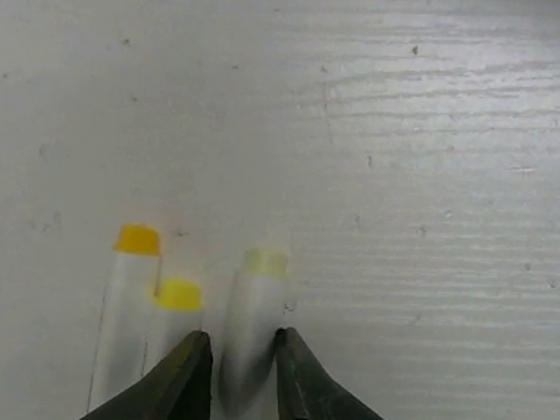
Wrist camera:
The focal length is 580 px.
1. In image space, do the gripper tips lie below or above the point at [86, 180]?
Below
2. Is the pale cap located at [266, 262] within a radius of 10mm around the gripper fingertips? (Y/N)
N
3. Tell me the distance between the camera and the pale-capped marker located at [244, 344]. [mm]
Roughly 148mm
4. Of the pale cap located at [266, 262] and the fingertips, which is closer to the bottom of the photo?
The fingertips
